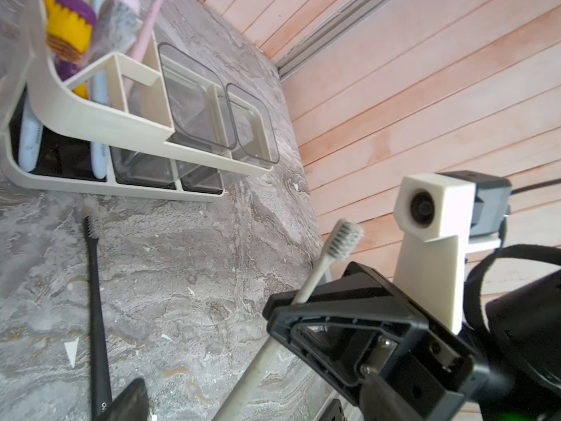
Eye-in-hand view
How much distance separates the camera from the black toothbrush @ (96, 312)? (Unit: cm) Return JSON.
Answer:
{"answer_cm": 22.3}
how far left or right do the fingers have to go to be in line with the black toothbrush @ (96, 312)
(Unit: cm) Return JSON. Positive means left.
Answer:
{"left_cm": 13.1}
